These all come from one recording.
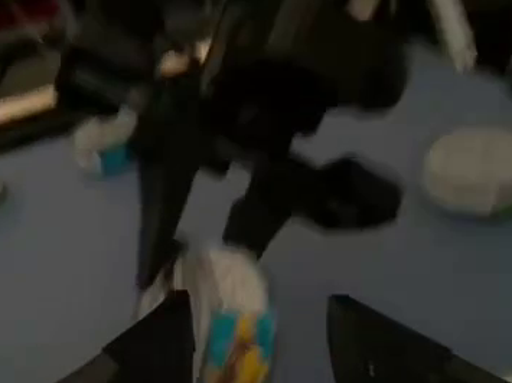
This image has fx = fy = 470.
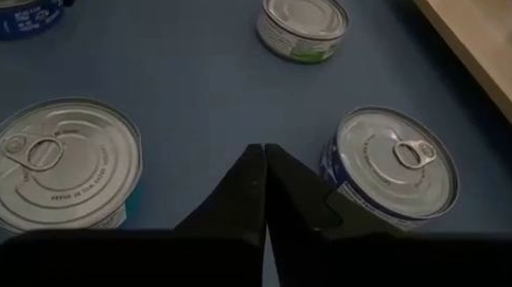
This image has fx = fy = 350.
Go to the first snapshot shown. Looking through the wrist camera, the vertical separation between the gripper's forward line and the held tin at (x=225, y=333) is 37 mm down.
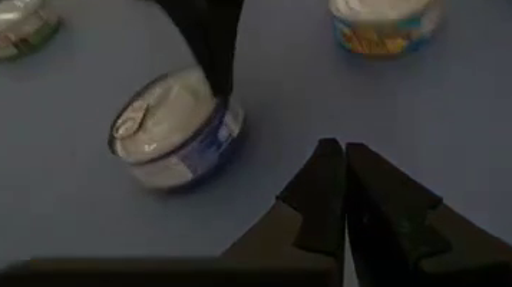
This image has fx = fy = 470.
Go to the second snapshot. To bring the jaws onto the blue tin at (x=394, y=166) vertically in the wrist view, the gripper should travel 67 mm down.
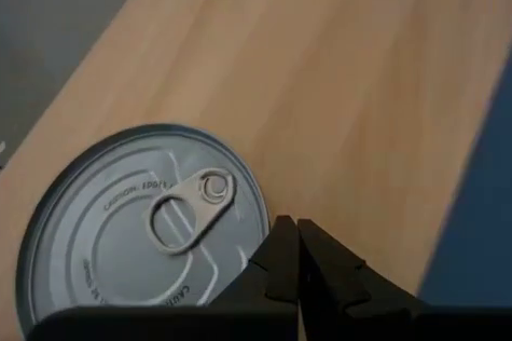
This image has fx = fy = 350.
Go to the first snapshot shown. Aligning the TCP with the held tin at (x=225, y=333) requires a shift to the left.
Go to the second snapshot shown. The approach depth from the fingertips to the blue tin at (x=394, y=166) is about 105 mm.
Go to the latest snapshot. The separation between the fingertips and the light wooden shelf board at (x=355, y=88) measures 75 mm.
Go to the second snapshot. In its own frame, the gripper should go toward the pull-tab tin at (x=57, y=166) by 105 mm to the left and 44 mm down.
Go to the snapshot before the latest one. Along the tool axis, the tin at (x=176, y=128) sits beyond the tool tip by 162 mm.
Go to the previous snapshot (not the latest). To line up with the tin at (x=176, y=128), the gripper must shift left.
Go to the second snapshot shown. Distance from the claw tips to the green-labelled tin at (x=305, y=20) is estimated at 233 mm.
